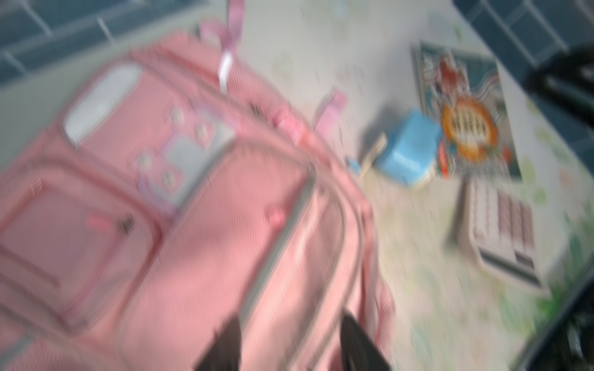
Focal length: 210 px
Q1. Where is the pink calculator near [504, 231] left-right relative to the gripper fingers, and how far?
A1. right 331 mm

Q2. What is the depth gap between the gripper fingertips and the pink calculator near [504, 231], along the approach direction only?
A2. approximately 198 mm

